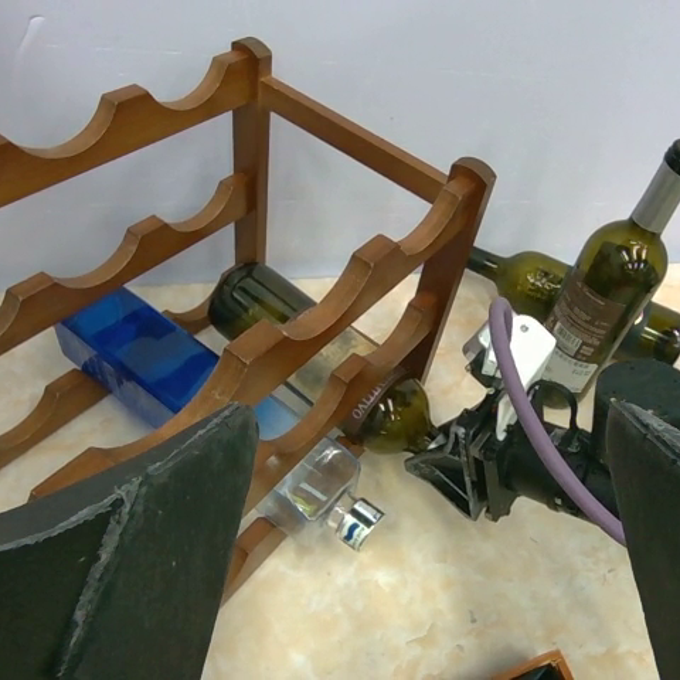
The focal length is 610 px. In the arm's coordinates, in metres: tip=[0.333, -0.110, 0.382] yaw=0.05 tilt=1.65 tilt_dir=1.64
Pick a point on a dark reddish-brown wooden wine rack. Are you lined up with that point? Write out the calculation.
Dark reddish-brown wooden wine rack: at (245, 85)
Spot straight below the gripper: below the image
Offset right in the image: about -0.125 m
Offset up in the image: about 0.380 m
Image right, in the arm's axes = (cos(yaw), sin(yaw)) = (cos(0.05), sin(0.05)) = (0.999, 0.050)
Image up, in the arm's axes = (-sin(yaw), cos(yaw)) = (-0.050, 0.999)
Move = offset right * image right + offset up * image up = -0.125 * (0.999, 0.050) + 0.380 * (-0.050, 0.999) = (-0.144, 0.373) m
Goal = tip + move = (0.333, -0.110) + (-0.144, 0.373) = (0.189, 0.263) m
Distance to move = sqrt((-0.144)^2 + 0.373^2) = 0.400 m
Lined up (within 0.02 m)? 0.400 >= 0.02, so no
